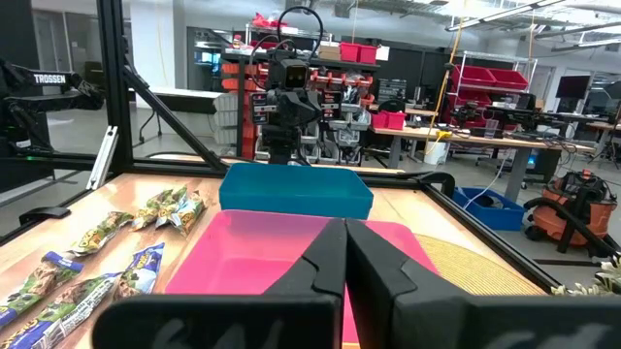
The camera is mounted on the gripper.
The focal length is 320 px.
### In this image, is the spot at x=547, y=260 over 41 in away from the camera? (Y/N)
Y

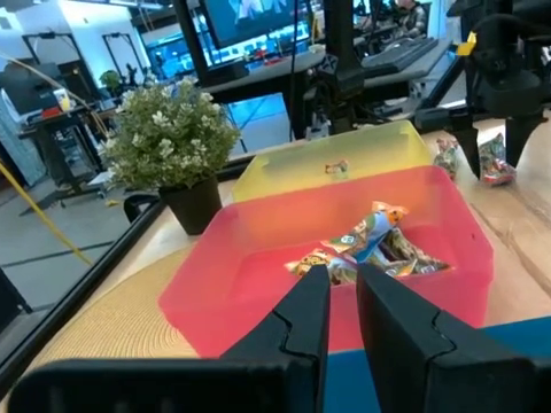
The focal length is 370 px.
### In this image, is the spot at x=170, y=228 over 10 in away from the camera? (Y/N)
Y

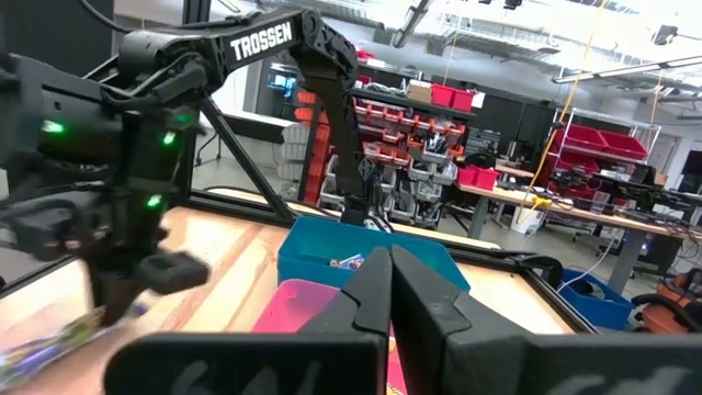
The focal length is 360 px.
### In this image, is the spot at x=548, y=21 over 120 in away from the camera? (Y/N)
Y

